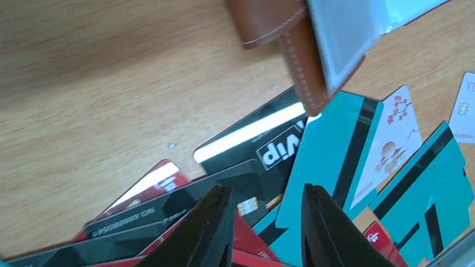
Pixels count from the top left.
Question: What is the projected distance from the fingertips to the red card at 377,236 along the approach direction? (in centimeters)
Answer: Still 9.5 centimetres.

Question: For a straight-on approach to the red card at 377,236, what lateral and vertical repositioning does the gripper need first? (in centimeters)
Answer: 7.9 centimetres right and 12.8 centimetres down to line up with the red card at 377,236.

